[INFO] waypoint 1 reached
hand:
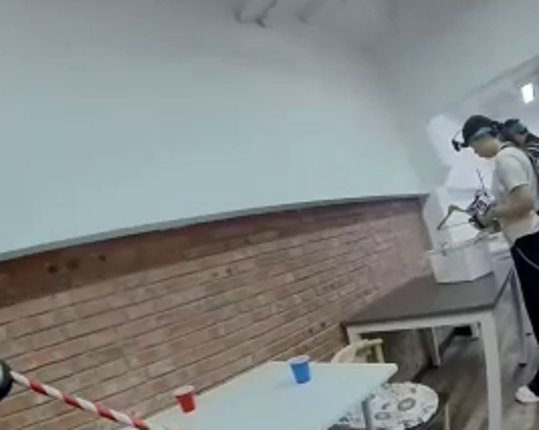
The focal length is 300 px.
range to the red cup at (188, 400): 0.89 m
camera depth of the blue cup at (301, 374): 0.95 m
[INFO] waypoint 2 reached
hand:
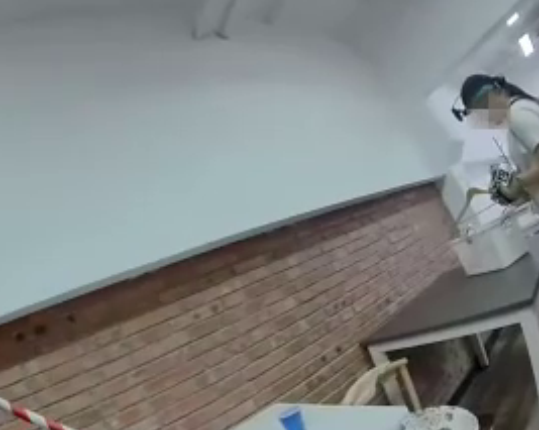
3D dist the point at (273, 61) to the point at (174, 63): 0.83 m
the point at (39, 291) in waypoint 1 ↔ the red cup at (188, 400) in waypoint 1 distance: 0.67 m
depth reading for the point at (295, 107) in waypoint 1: 2.05 m
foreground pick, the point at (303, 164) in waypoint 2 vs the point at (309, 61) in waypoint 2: The point at (303, 164) in waypoint 2
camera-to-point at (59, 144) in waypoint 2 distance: 1.07 m
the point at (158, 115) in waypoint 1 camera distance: 1.29 m
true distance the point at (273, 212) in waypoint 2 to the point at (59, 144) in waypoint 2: 0.98 m
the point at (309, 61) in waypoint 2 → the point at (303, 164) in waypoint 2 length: 1.31 m
